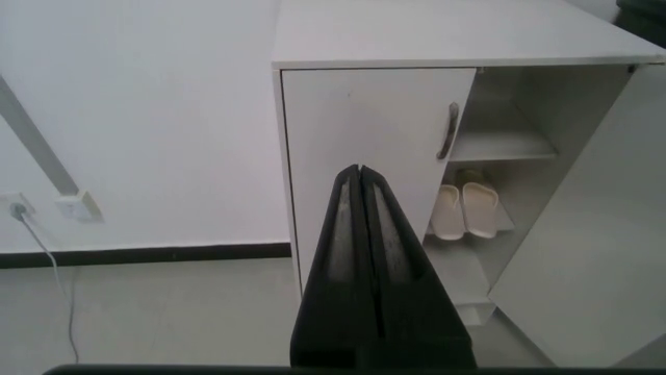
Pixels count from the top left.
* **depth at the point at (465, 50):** 16.7 inches
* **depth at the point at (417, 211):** 23.9 inches
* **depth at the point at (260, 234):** 41.8 inches
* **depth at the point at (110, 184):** 34.6 inches
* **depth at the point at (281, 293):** 41.1 inches
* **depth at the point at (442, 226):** 30.0 inches
